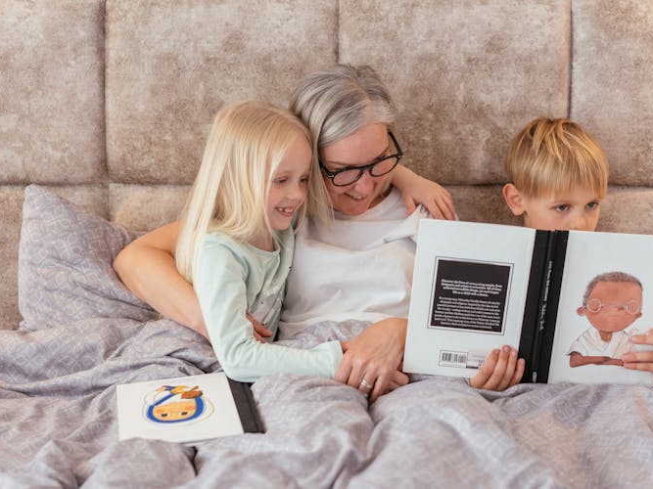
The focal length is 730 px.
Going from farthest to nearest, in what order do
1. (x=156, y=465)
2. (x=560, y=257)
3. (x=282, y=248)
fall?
(x=282, y=248) → (x=560, y=257) → (x=156, y=465)

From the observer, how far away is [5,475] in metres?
1.11

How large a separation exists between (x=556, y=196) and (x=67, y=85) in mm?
1264

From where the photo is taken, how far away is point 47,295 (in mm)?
1707

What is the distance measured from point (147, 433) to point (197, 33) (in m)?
1.07

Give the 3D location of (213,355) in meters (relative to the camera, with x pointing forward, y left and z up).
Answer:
(1.57, 0.24, -0.24)

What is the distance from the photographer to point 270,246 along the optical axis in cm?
166

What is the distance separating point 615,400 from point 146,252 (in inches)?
40.9

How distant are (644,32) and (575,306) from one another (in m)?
0.91

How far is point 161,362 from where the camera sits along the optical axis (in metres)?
1.53

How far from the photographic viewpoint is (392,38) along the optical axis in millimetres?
1896

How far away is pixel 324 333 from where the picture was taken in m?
1.55

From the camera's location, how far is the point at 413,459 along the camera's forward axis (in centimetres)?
108

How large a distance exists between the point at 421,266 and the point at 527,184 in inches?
18.5

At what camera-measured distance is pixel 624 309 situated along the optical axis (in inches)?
53.4

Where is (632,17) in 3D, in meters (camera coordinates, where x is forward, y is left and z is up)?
(1.88, -0.79, 0.59)

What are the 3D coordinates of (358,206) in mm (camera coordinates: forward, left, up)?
(1721, -76, 89)

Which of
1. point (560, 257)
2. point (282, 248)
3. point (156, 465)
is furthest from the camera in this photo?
point (282, 248)

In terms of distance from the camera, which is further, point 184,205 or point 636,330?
point 184,205

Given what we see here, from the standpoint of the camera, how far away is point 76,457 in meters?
1.21

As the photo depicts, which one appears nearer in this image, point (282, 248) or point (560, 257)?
point (560, 257)

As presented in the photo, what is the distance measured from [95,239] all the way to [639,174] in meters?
1.40

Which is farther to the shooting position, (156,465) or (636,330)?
(636,330)
